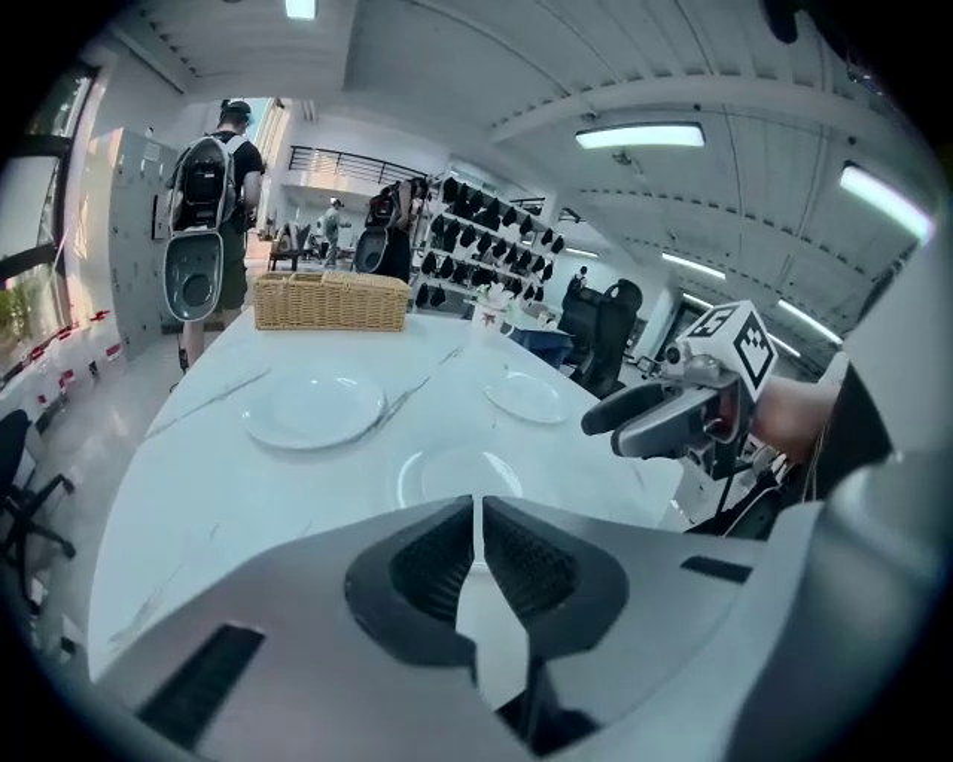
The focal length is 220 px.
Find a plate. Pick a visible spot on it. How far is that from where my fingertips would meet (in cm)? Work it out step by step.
Where the fingertips would meet: at (490, 486), depth ≈ 11.0 cm
Plate: at (524, 395), depth ≈ 37.9 cm
Forward = object depth − fingertip depth = 37.9 − 11.0 = 26.9 cm
Right of the fingertips ≈ 7.8 cm
Down from the fingertips ≈ -3.4 cm
Total distance = √(forward² + right² + down²) = √(26.9² + 7.8² + (-3.4)²) = 28.2 cm
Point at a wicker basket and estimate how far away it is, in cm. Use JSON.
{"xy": [300, 299], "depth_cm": 33.8}
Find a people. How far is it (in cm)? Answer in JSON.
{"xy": [411, 191], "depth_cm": 163.5}
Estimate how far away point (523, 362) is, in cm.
53.5
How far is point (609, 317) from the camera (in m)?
1.240
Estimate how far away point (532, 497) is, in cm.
19.7
